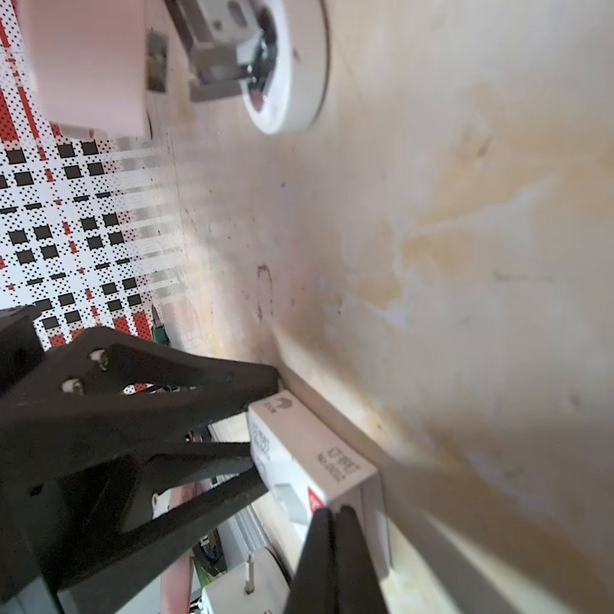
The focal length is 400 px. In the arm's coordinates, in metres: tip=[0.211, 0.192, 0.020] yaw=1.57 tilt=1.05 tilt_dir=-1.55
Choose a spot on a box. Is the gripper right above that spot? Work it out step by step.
Box: pixel (304, 451)
Where the gripper would land: (371, 505)
Gap right in the picture ~ -0.018 m
Gap up in the picture ~ 0.007 m
Picture right, in the arm's axes = (cos(yaw), sin(yaw)) = (cos(1.57), sin(1.57)) = (0.001, 1.000)
Picture up, in the arm's axes = (-sin(yaw), cos(yaw)) = (-1.000, 0.001)
Move = gap right * picture right + gap up * picture up = -0.018 * (0.001, 1.000) + 0.007 * (-1.000, 0.001) = (-0.007, -0.018) m
Target = tip + move = (0.211, 0.192) + (-0.007, -0.018) = (0.204, 0.174) m
Length of the move = sqrt((-0.007)**2 + (-0.018)**2) = 0.019 m
Lined up (within 0.02 m)? 0.019 < 0.02, so yes
